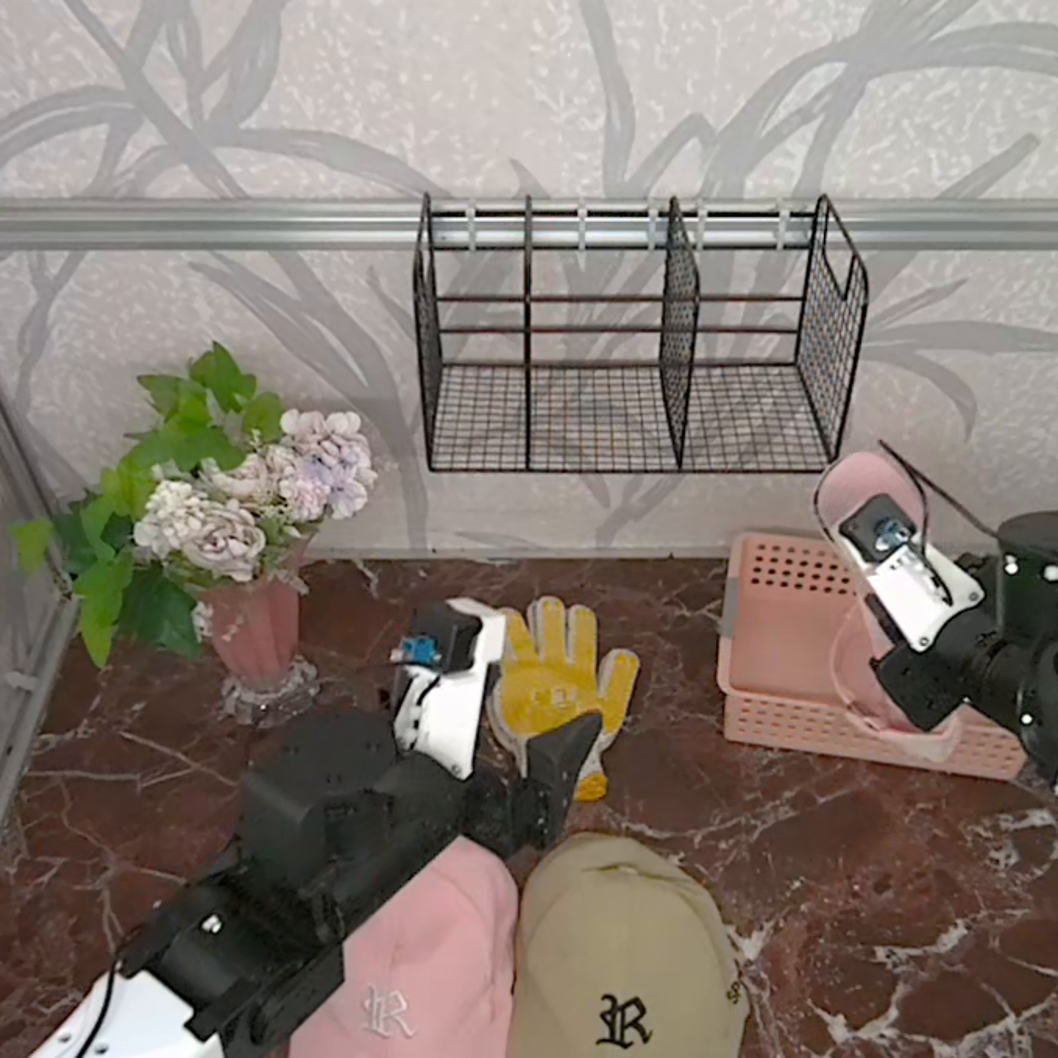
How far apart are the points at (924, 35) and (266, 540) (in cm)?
63.1
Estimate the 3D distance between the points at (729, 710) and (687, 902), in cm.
22.5
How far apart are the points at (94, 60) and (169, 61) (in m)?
0.06
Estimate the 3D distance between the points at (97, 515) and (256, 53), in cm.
37.8
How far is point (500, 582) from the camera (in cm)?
121.4
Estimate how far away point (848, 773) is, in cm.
106.0
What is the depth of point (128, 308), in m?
1.04
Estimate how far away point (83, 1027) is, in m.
0.50
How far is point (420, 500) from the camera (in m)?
1.22
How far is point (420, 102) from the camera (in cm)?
90.4
